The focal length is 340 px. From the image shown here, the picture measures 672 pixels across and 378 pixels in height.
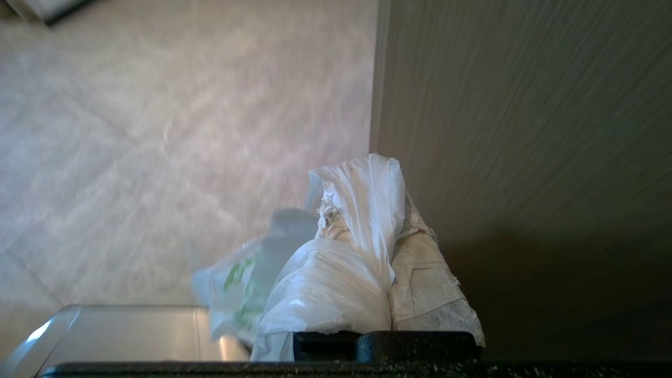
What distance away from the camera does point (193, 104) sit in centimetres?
110.8

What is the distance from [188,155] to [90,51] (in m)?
0.703

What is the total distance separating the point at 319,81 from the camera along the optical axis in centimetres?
113.6

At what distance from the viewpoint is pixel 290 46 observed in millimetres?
1236

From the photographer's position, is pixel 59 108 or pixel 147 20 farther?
pixel 147 20

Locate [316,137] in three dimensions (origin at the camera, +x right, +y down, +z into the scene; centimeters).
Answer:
(-5.7, -15.8, 101.6)

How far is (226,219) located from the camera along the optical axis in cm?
88.9

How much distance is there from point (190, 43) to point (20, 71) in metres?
0.612

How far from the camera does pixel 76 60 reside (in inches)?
49.11

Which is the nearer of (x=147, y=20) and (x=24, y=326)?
(x=24, y=326)

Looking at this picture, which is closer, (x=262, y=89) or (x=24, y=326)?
(x=24, y=326)

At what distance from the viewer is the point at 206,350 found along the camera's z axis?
0.484m

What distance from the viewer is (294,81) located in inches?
44.91

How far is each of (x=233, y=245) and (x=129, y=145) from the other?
0.496 m

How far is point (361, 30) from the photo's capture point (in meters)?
1.267

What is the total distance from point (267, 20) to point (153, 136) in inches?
25.42

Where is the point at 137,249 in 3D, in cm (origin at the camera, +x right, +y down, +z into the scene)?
(-50.2, 14.8, 85.7)
